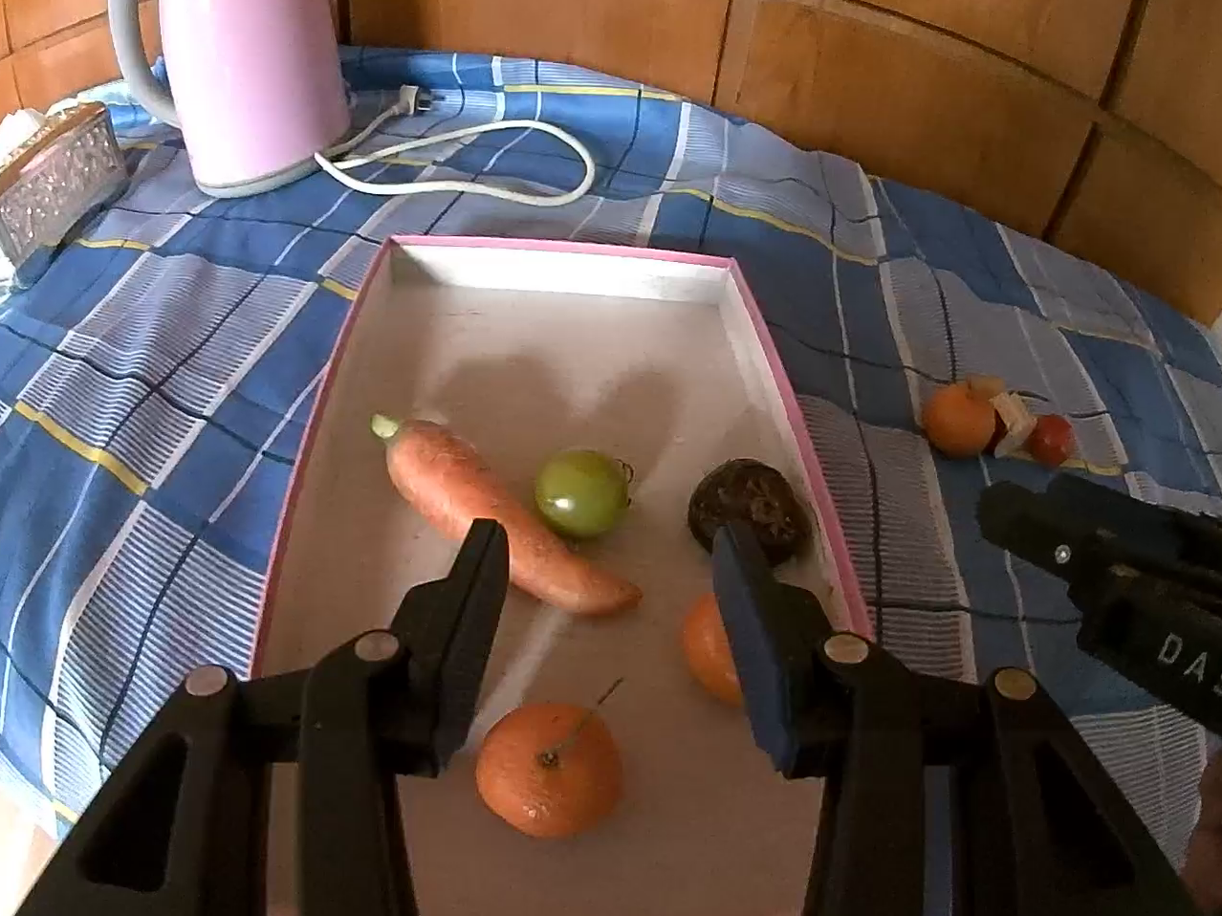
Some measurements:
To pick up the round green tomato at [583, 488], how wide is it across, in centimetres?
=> 3.2 cm or so.
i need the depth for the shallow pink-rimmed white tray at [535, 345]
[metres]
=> About 0.281 m from the camera.
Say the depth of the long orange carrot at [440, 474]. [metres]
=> Close to 0.189 m.
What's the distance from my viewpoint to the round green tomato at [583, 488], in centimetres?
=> 19.5 cm or so.
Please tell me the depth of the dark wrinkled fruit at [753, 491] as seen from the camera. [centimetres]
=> That's 20.6 cm.
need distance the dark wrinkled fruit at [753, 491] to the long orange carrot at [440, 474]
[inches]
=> About 4.4 in.
